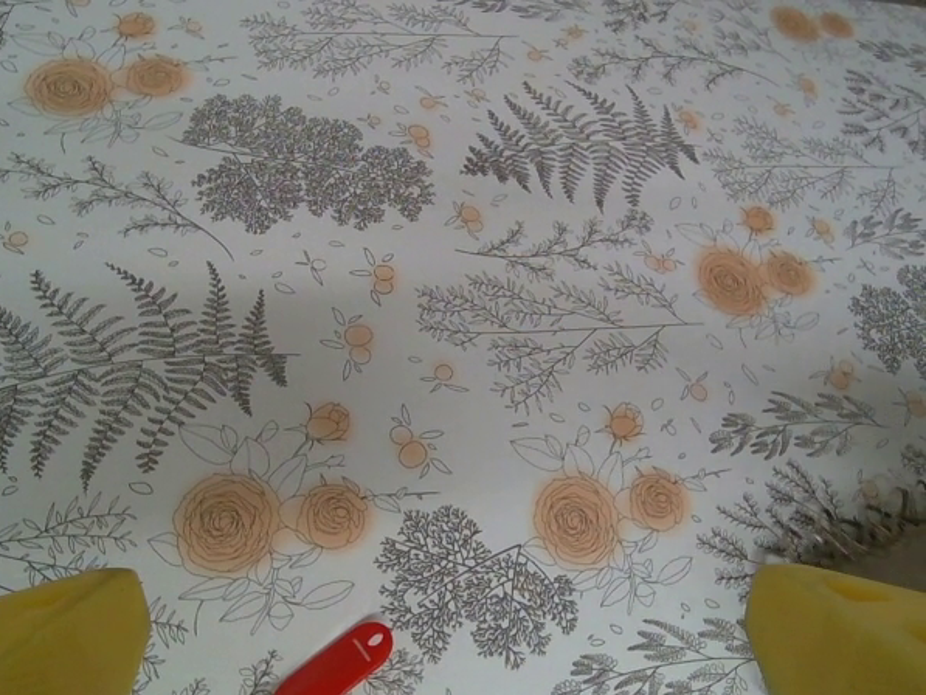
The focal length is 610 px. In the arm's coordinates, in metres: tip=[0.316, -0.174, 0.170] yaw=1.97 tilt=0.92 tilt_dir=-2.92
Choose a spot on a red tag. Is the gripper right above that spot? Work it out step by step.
Red tag: at (362, 650)
Going straight down, the gripper lands at: (357, 636)
Error right in the picture ≈ 0.002 m
Error up in the picture ≈ -0.005 m
Picture right, in the arm's axes = (cos(yaw), sin(yaw)) = (cos(1.97), sin(1.97)) = (-0.389, 0.921)
Picture up, in the arm's axes = (-sin(yaw), cos(yaw)) = (-0.921, -0.389)
Move = error right × picture right + error up × picture up = 0.002 × (-0.389, 0.921) + (-0.005) × (-0.921, -0.389) = (0.004, 0.004) m
Target = tip + move = (0.316, -0.174) + (0.004, 0.004) = (0.320, -0.170) m
Distance to move = √(0.004² + 0.004²) = 0.006 m
Lined up (within 0.02 m)? 0.006 < 0.02, so yes
